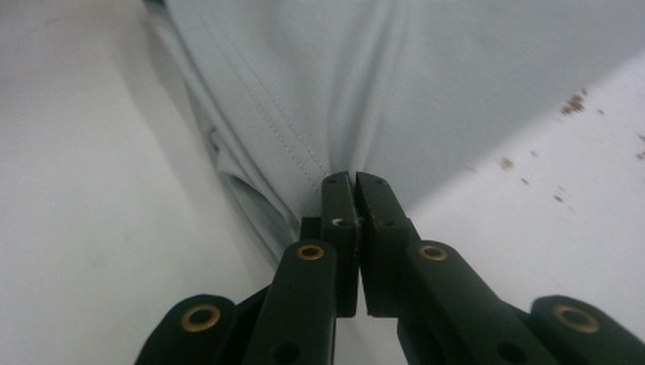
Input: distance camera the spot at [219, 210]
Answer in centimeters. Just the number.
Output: 11.2
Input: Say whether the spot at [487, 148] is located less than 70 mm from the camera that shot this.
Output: no
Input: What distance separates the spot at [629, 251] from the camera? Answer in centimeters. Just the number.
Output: 11.7
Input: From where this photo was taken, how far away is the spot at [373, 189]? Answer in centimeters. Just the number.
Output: 9.3
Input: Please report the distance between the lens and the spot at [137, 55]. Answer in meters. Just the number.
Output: 0.165
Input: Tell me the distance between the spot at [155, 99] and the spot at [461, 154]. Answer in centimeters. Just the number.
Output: 13.5
